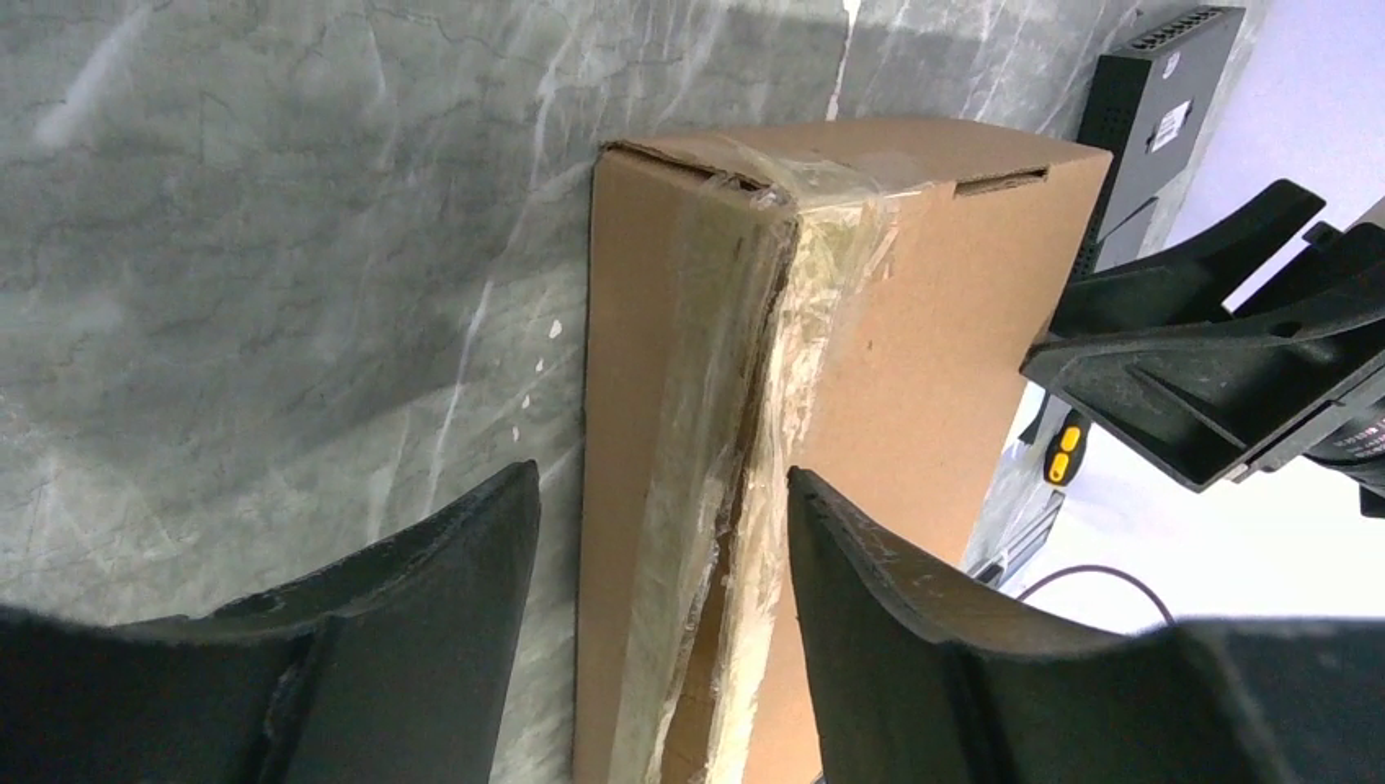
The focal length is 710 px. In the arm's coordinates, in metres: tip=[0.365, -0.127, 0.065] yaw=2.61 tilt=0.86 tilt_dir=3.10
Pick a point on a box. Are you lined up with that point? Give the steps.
Box: pixel (833, 257)
Where the gripper would land if lowered vertically: (519, 389)
Gap right in the picture ≈ 0.035 m
Gap up in the picture ≈ 0.044 m
Picture right, in the arm's axes = (cos(yaw), sin(yaw)) = (cos(2.61), sin(2.61)) = (-0.862, 0.507)
Picture up, in the arm's axes = (-sin(yaw), cos(yaw)) = (-0.507, -0.862)
Move = gap right × picture right + gap up × picture up = 0.035 × (-0.862, 0.507) + 0.044 × (-0.507, -0.862) = (-0.052, -0.020) m
Target = tip + move = (0.365, -0.127) + (-0.052, -0.020) = (0.313, -0.147) m
Length of the move = √((-0.052)² + (-0.020)²) = 0.056 m
Lined up (within 0.02 m)? 0.056 ≥ 0.02, so no
